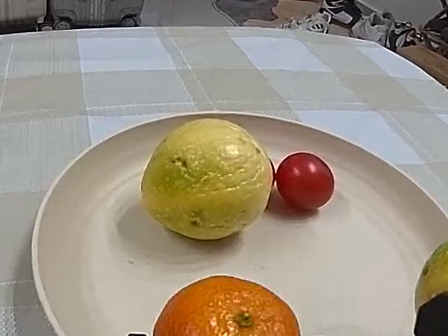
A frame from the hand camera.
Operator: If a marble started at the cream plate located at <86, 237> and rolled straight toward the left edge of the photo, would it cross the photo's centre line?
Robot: no
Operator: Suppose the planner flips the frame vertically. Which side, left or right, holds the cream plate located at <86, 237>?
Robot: left
